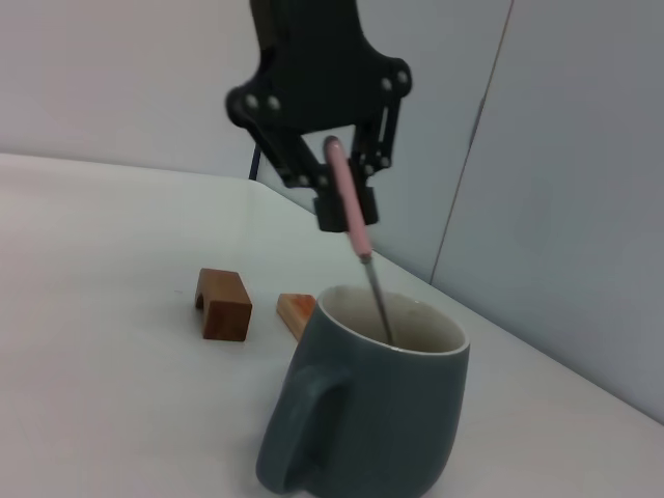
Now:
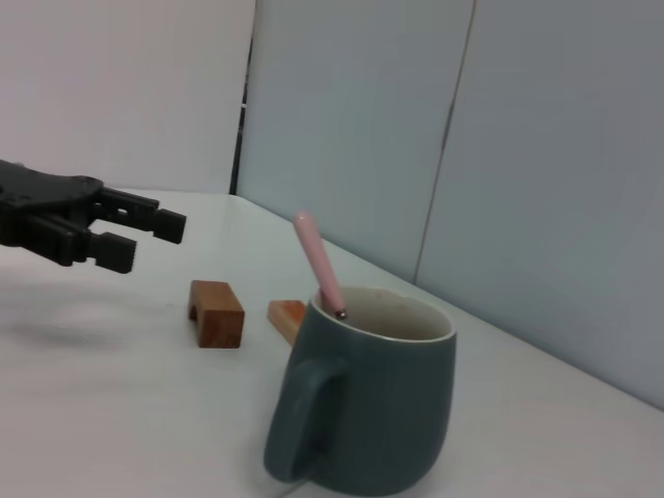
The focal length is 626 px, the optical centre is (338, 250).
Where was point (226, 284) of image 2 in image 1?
[236, 274]
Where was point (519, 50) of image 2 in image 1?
[557, 48]
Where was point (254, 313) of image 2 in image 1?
[262, 306]
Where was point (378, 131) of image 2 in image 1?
[404, 124]
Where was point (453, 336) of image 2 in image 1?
[467, 349]
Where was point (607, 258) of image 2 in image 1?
[635, 273]
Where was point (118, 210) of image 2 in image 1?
moved
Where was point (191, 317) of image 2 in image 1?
[197, 306]
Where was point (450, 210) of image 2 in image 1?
[474, 211]
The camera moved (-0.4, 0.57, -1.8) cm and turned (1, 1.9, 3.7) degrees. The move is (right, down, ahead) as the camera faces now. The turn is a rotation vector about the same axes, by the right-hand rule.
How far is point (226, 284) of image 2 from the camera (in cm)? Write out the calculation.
In image 1: (236, 274)
Lens distortion: small
With the camera's turn undone = (236, 274) rotated by (-1, -1.9, -3.7) degrees = (217, 292)
Parallax in x = 217 - 226 = -9 px, too small to triangulate
Depth by eye ≈ 48.9 cm
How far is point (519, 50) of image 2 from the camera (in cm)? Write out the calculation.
In image 1: (557, 48)
Lens distortion: small
With the camera's turn undone = (557, 48) rotated by (-1, -1.9, -3.7) degrees = (520, 49)
Parallax in x = 520 - 519 = 1 px, too small to triangulate
Depth by eye ≈ 58.2 cm
